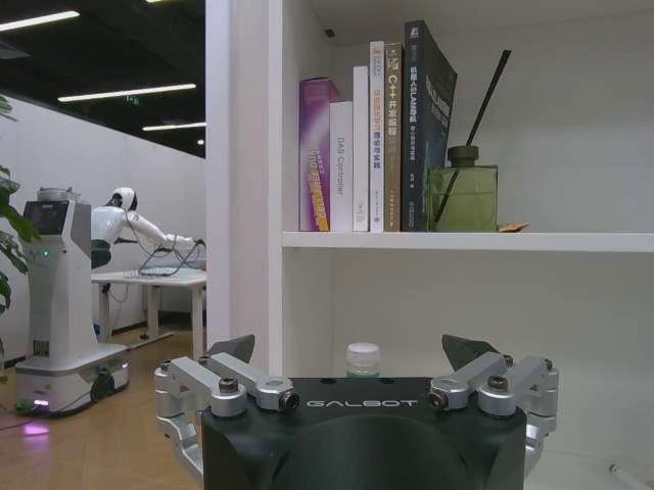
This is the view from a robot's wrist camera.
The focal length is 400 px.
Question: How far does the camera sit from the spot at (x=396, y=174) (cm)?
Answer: 49.3 cm.

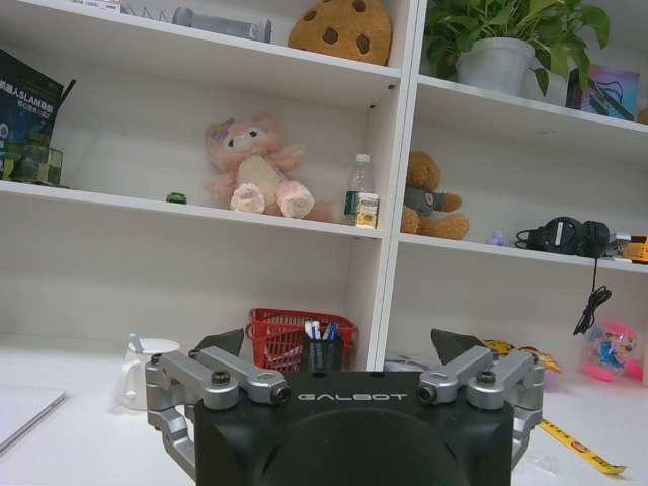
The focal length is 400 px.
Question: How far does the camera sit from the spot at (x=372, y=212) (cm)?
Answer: 88.0 cm.

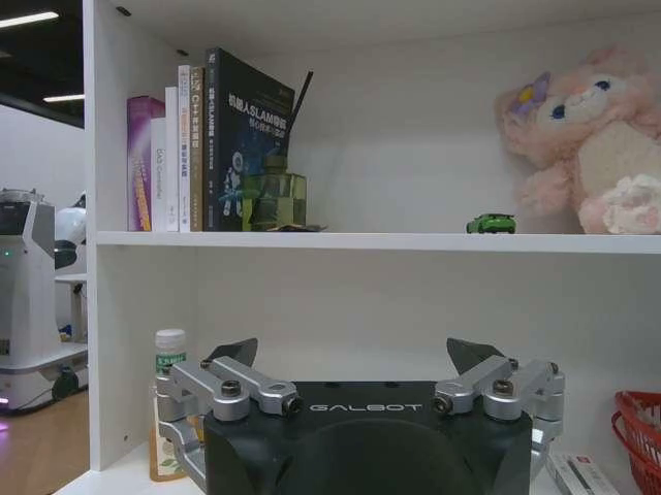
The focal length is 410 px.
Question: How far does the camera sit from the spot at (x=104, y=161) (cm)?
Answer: 57.3 cm.

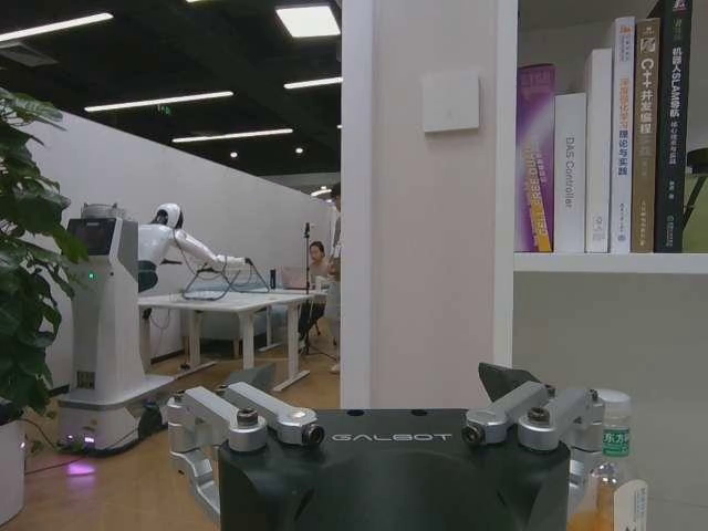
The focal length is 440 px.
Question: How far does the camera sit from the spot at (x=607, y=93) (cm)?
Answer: 43.9 cm.

